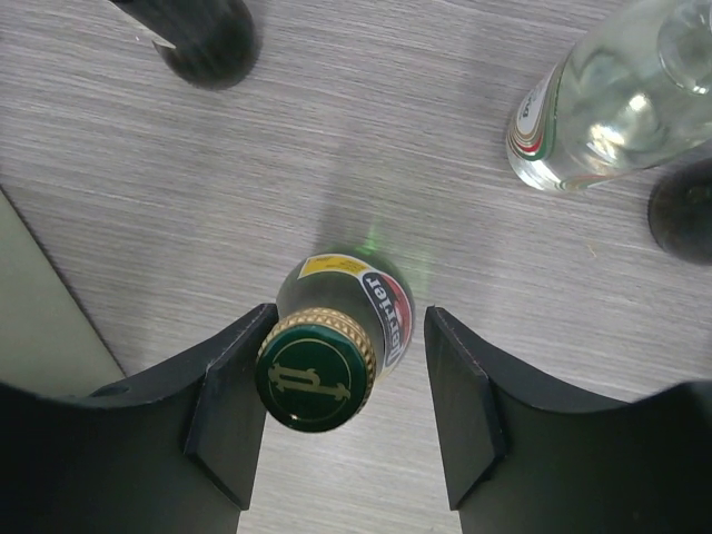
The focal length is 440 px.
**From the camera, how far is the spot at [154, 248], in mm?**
~284 mm.

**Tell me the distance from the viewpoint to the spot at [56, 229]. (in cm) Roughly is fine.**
~29 cm.

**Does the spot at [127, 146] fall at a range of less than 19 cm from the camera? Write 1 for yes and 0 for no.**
0

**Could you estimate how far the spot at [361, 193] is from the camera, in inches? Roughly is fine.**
~11 in.

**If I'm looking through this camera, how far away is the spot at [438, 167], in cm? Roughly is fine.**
~28 cm.

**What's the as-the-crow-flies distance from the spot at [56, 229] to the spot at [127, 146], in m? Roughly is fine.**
~0.07 m.

